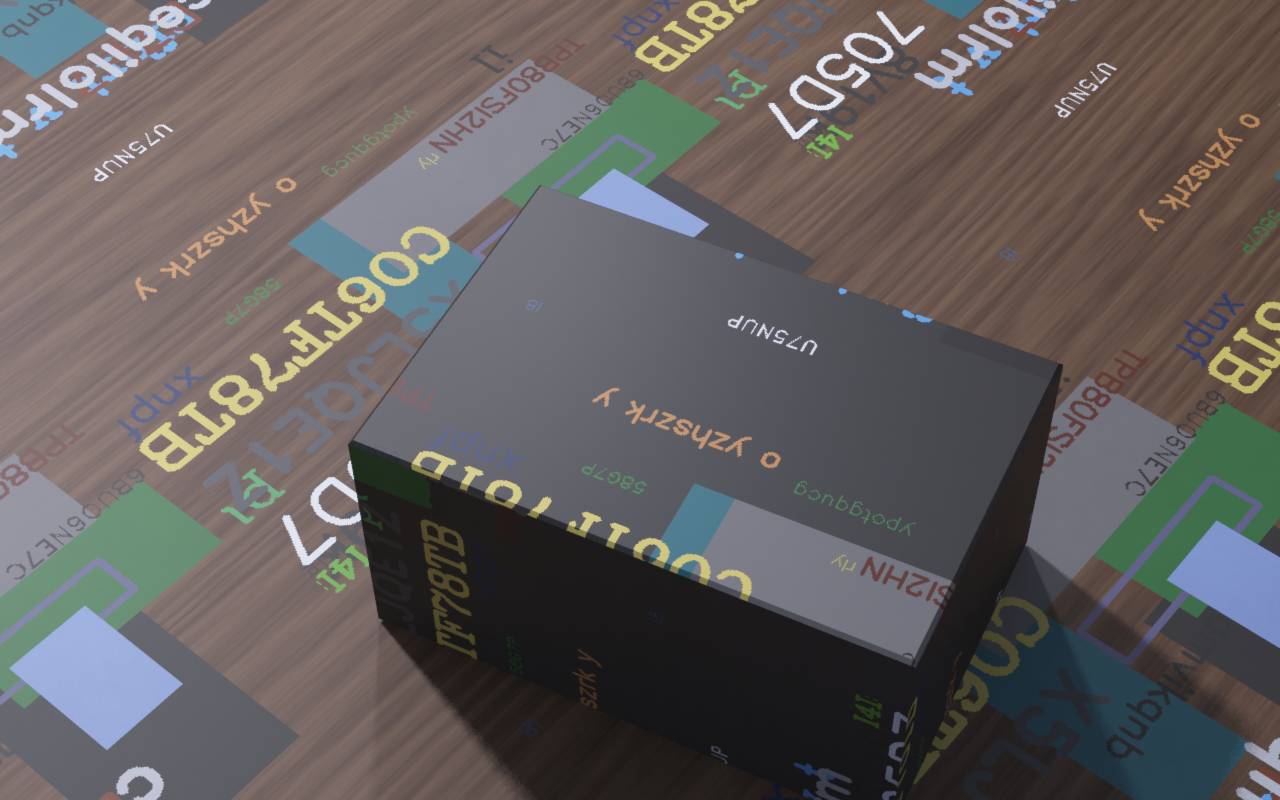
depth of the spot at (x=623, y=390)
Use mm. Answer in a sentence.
Relative to the camera, the spot at (x=623, y=390) sits at a depth of 428 mm.

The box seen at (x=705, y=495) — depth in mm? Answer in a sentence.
The camera sees the box seen at (x=705, y=495) at a depth of 411 mm.

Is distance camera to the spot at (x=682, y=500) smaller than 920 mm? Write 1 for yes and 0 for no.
1

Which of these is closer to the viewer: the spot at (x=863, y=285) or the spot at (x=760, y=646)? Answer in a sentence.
Of the spot at (x=863, y=285) and the spot at (x=760, y=646), the camera is closer to the spot at (x=760, y=646).

